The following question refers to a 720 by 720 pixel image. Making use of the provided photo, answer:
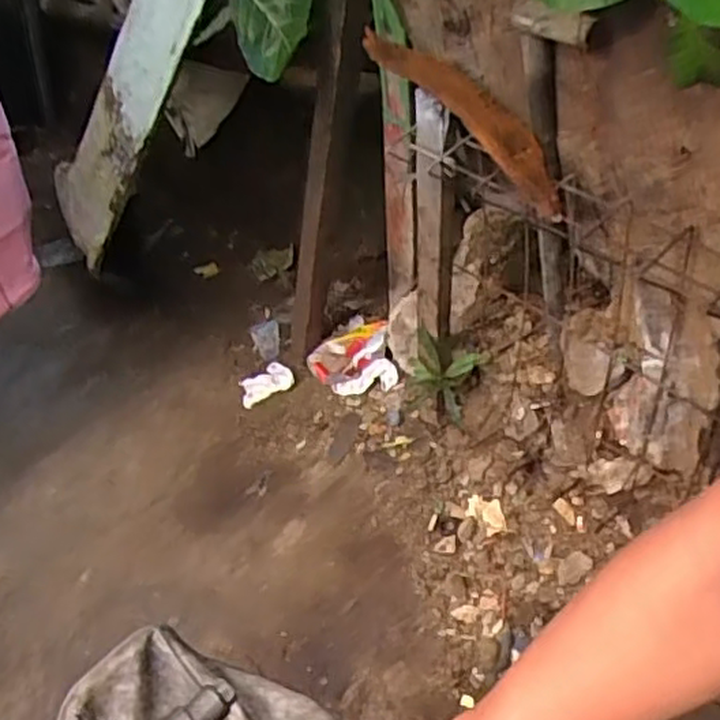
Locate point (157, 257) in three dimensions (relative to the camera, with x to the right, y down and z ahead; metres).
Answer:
(-0.504, -0.256, 1.904)

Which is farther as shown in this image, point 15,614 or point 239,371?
point 239,371

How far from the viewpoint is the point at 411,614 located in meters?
1.313

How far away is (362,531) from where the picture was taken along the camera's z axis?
1.405 metres

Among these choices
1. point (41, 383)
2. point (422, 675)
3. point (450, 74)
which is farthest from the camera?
point (41, 383)

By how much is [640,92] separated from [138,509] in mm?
1149

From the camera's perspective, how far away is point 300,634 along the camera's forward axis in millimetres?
1294

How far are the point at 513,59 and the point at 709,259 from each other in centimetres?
33.6

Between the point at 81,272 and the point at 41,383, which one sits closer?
the point at 41,383

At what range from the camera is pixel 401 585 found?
1.342 metres

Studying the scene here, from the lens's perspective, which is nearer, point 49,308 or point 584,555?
point 584,555

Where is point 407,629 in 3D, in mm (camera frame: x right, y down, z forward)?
(80, 458, 1301)

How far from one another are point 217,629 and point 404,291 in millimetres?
742

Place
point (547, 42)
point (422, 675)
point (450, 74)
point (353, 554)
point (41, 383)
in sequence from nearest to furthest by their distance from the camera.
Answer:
1. point (547, 42)
2. point (450, 74)
3. point (422, 675)
4. point (353, 554)
5. point (41, 383)

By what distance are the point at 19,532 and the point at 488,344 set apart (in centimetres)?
92.8

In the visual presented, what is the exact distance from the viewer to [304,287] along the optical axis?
156.0cm

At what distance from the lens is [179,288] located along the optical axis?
188.7cm

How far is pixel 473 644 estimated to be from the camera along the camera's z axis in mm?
1262

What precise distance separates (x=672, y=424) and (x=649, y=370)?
9.5cm

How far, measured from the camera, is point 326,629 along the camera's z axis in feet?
4.264

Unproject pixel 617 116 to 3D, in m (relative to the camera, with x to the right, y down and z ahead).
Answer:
(0.307, -0.291, 0.914)

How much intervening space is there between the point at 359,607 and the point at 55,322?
950 millimetres

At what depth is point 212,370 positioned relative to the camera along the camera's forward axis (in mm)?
1724
